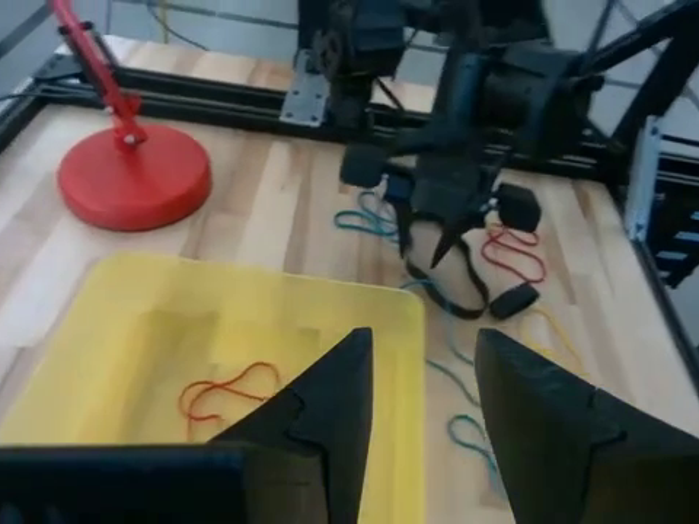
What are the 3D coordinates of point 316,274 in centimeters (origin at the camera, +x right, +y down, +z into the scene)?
(-3.1, 1.2, 46.9)

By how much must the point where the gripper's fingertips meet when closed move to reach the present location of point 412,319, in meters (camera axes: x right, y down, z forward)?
(0.034, 0.027, 0.277)

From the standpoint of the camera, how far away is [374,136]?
0.611m

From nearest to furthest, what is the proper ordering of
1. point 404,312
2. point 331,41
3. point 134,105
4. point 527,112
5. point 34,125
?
point 527,112
point 404,312
point 134,105
point 331,41
point 34,125

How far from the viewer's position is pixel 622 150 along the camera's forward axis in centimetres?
59.0

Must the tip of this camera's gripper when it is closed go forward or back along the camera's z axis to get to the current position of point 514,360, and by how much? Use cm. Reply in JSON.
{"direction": "back", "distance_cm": 2.4}

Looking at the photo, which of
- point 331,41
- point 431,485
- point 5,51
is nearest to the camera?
point 431,485

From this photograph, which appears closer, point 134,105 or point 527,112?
point 527,112

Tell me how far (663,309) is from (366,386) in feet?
1.728

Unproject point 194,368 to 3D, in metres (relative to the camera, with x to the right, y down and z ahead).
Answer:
(-0.125, 0.087, 0.390)

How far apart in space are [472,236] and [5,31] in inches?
114.74

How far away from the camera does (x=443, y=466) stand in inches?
14.12

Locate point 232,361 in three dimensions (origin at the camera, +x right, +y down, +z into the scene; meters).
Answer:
(-0.096, 0.083, 0.397)

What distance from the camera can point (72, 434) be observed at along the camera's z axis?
0.347m

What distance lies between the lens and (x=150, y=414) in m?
0.363

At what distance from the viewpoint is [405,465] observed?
1.162 feet

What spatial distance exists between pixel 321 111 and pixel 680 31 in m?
0.414

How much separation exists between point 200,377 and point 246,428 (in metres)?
0.346

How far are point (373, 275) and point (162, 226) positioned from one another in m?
0.218

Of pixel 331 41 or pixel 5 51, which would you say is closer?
pixel 331 41

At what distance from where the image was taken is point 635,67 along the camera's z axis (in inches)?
20.33

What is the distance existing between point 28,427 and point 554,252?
0.502 metres

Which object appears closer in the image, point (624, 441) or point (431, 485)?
point (624, 441)

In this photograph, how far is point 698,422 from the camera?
0.402 meters

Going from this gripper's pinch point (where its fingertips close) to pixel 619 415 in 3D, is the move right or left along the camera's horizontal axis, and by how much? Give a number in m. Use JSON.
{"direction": "right", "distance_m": 0.020}

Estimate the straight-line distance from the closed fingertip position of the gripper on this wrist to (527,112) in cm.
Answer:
27.0

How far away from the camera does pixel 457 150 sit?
382mm
